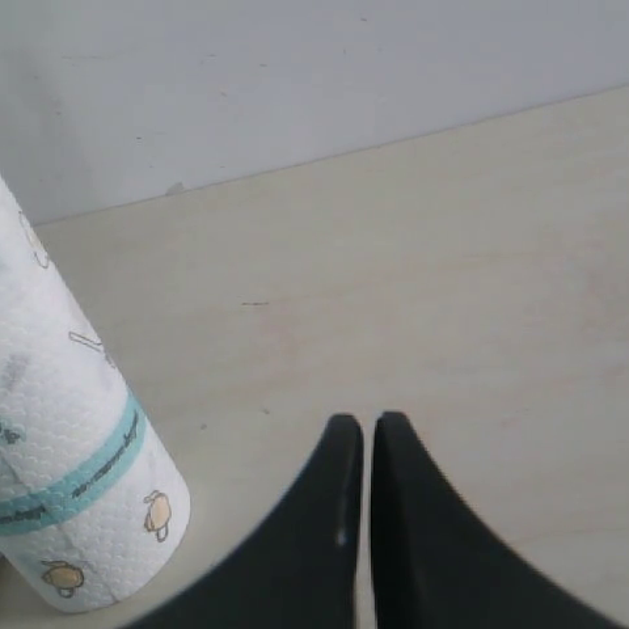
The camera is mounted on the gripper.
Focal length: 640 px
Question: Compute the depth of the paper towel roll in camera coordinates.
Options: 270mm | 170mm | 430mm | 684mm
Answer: 270mm

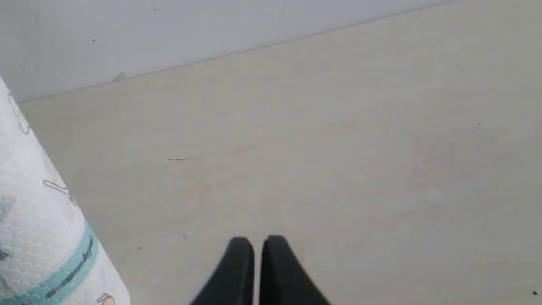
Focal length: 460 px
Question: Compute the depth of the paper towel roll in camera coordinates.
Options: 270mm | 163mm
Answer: 270mm

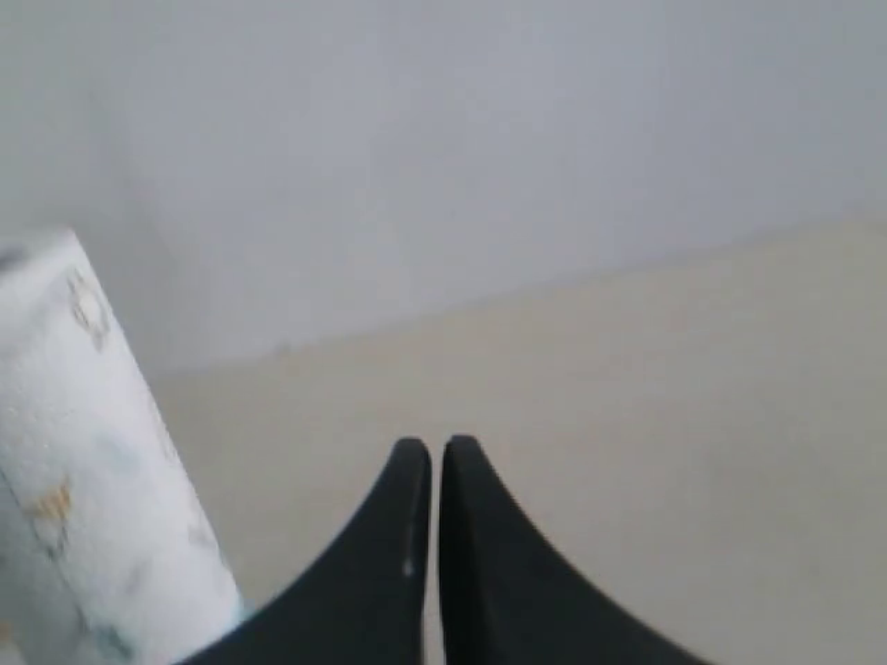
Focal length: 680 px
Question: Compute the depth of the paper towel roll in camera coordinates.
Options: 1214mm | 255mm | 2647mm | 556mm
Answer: 255mm

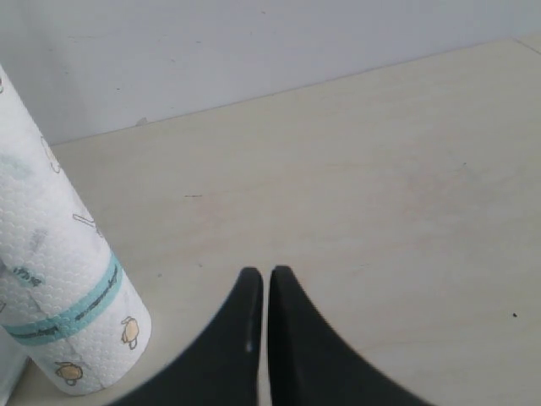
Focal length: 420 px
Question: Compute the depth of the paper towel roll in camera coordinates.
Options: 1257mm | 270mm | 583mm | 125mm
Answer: 270mm

